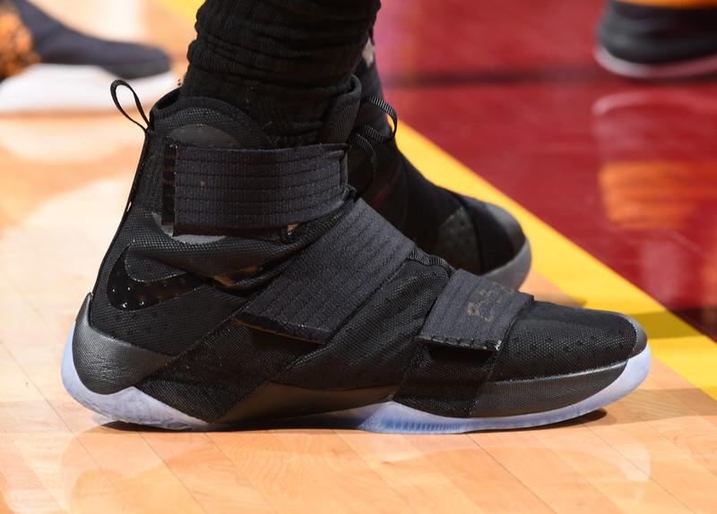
Compared with the translucent icy outsole at pixel (349, 419), is the point at (4, 304) closer to the camera? Yes or no? No.
So how far is the point at (194, 320) from the black high-top sneaker at pixel (313, 304) in inches? 2.6 in.
how far between the translucent icy outsole at pixel (349, 419) and the forefoot strap at pixel (460, 346)
I need it in inches. 3.3 in.
Out of the forefoot strap at pixel (460, 346) and the point at (409, 210), which one is the farther away? The point at (409, 210).
Let me know the depth of the black high-top sneaker at pixel (313, 304). I need it in inches. 35.6 in.
Give me the range from the camera to the point at (194, 320). I need it in inches. 35.5 in.
